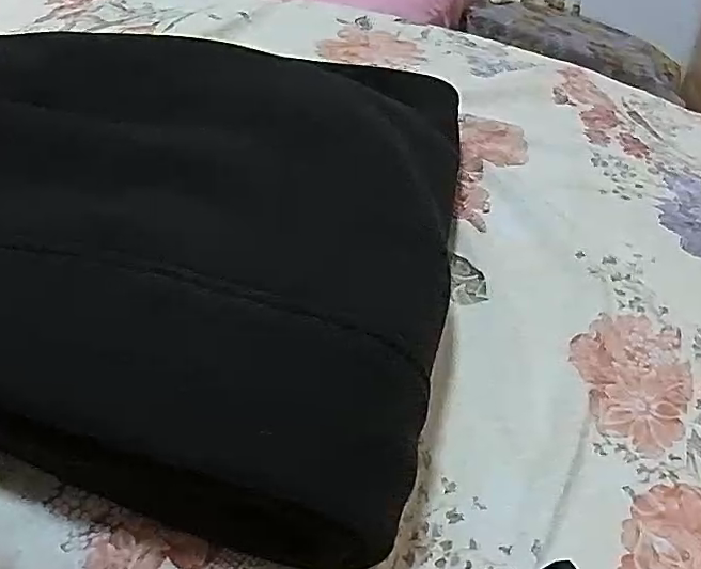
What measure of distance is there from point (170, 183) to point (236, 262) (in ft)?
0.177

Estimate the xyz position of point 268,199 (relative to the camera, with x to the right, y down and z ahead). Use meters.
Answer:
(-0.028, -0.030, 0.231)

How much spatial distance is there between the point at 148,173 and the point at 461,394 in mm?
143

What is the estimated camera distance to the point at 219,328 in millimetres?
176

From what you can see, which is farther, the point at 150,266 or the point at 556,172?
the point at 556,172

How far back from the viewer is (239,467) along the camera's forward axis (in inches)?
6.10

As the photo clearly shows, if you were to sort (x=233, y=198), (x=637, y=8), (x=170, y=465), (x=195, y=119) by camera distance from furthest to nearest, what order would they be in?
(x=637, y=8) → (x=195, y=119) → (x=233, y=198) → (x=170, y=465)

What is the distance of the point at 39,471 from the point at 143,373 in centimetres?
7.1

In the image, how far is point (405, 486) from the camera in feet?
0.560

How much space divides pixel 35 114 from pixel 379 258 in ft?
0.543

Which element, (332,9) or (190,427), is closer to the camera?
(190,427)

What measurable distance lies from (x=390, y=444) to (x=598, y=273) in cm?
19.3

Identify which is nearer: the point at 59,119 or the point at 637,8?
the point at 59,119

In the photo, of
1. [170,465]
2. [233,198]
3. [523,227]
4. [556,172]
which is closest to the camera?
[170,465]

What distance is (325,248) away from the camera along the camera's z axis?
215 millimetres

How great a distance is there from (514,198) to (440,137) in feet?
0.187

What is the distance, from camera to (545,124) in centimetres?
44.8

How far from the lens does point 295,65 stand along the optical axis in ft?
1.063

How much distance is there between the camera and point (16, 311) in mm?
173

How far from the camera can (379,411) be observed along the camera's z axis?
0.173m

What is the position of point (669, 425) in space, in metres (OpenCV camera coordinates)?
(0.136, 0.053, 0.250)

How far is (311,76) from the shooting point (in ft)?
1.044

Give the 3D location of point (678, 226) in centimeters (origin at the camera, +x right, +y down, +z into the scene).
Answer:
(20.3, -4.2, 37.3)
